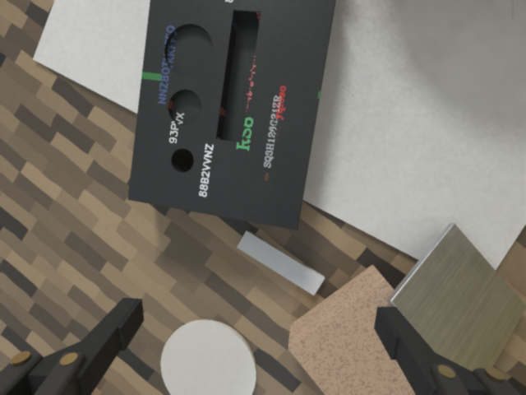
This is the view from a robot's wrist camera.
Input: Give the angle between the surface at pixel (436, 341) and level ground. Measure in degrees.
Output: 28
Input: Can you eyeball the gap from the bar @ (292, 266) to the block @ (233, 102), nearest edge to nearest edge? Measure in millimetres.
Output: 13
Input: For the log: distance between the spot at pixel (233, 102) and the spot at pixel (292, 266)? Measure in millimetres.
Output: 135
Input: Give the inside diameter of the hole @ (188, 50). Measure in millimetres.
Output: 36
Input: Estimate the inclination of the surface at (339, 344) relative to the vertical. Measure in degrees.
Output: 90
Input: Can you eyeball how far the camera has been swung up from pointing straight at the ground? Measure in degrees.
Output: 9
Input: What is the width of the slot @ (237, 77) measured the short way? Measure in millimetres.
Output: 19
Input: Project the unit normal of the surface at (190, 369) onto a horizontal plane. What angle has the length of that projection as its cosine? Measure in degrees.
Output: 90
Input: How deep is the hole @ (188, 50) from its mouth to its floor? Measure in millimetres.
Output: 4
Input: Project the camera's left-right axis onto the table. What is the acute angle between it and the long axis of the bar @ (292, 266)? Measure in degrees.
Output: 30
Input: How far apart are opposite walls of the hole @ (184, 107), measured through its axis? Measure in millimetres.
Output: 25
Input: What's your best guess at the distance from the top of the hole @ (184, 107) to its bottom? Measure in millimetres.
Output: 6
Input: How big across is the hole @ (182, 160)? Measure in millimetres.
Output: 17
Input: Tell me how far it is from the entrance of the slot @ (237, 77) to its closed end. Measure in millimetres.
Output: 13
